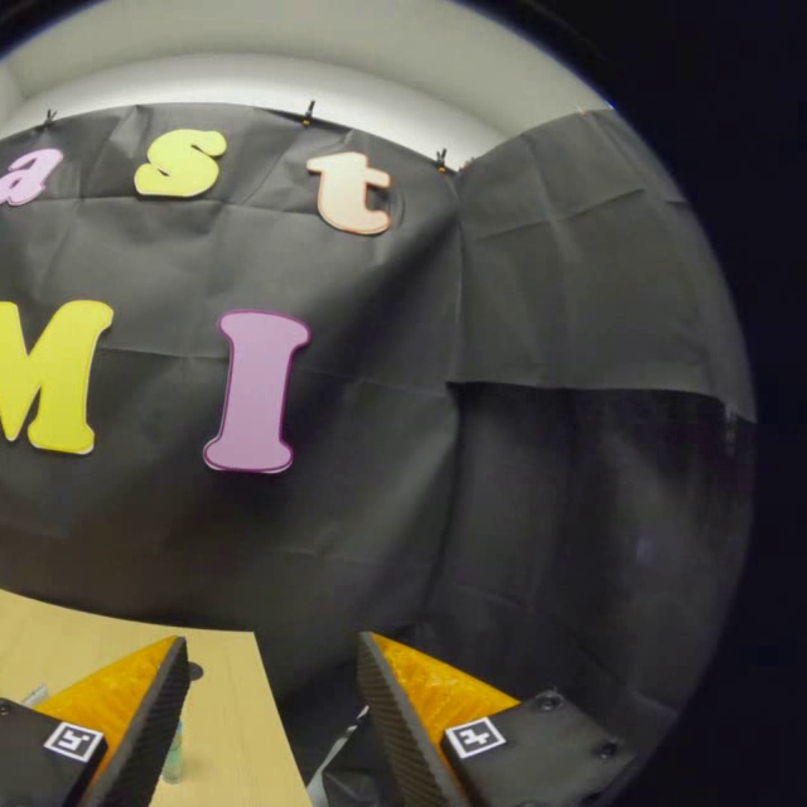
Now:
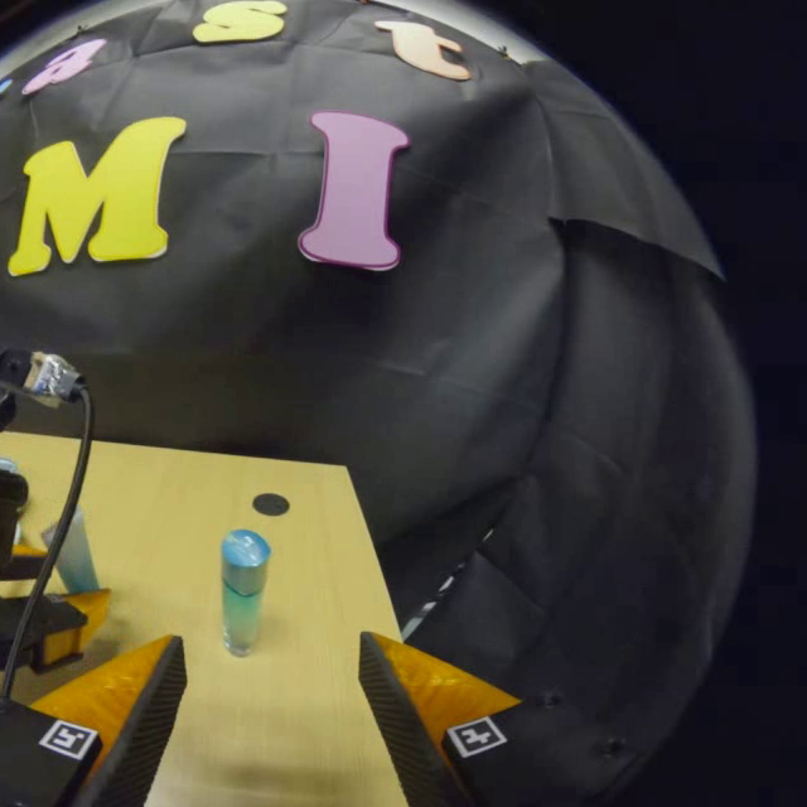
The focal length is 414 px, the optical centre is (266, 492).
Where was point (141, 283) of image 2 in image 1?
[73, 472]
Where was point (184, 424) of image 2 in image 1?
[107, 599]
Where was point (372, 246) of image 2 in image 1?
[268, 452]
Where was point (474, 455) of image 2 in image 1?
[372, 615]
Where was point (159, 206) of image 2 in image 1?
[87, 403]
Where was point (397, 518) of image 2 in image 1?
[300, 671]
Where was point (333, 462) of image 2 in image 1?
[241, 629]
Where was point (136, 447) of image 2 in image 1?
[74, 611]
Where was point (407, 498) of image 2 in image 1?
[308, 654]
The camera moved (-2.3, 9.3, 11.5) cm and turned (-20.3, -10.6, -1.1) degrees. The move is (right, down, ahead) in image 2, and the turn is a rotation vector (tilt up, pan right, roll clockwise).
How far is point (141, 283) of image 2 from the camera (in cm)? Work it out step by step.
In image 1: (73, 472)
Lens distortion: too large to triangulate
Estimated depth ≈ 59.9 cm
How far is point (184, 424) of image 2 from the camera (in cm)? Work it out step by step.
In image 1: (107, 599)
Lens distortion: too large to triangulate
Estimated depth ≈ 75.4 cm
